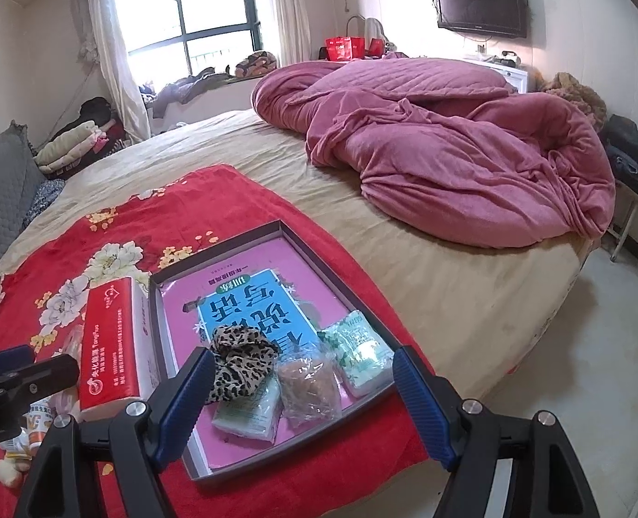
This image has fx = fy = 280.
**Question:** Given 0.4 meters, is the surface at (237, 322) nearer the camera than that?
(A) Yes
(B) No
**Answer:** A

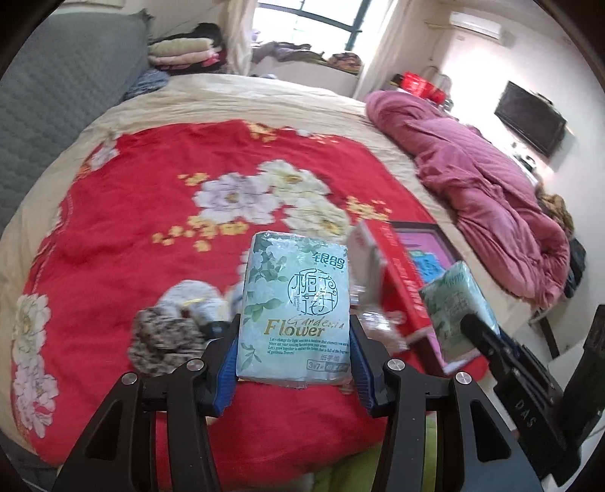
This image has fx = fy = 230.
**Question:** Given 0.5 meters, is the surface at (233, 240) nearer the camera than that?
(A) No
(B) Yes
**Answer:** B

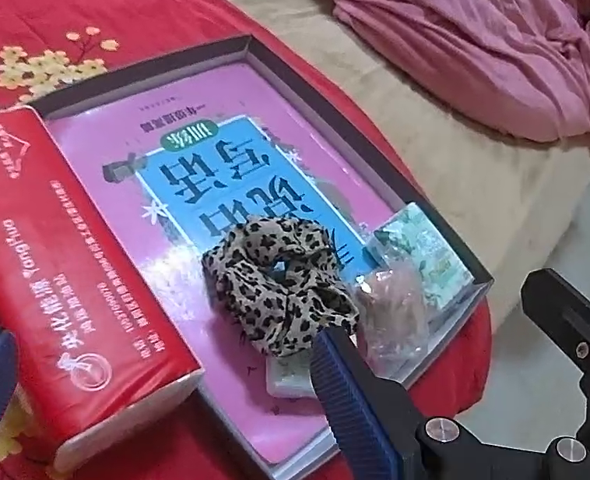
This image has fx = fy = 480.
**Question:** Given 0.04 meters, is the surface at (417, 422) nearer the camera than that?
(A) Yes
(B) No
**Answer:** B

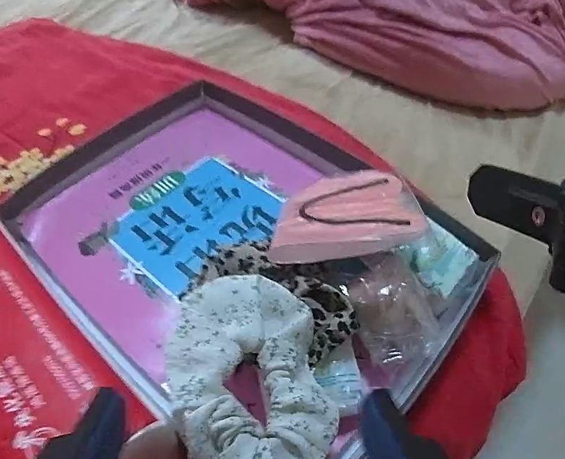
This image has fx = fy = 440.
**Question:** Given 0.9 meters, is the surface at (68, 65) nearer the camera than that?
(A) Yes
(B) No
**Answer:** A

